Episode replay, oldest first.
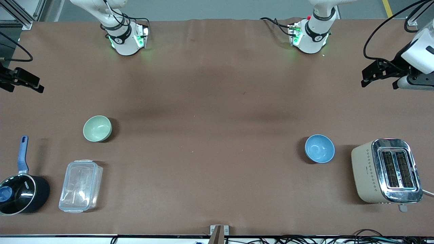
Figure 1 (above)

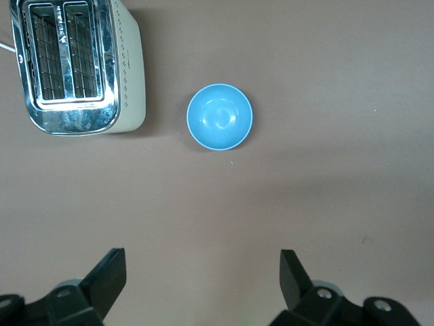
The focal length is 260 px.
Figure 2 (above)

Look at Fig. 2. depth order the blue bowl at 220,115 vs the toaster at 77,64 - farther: The blue bowl
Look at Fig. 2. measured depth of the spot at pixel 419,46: 22.3in
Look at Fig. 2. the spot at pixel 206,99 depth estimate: 22.1in
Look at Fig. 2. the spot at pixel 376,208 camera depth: 24.5in
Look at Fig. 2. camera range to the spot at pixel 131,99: 18.5in
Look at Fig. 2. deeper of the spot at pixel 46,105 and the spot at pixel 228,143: The spot at pixel 228,143
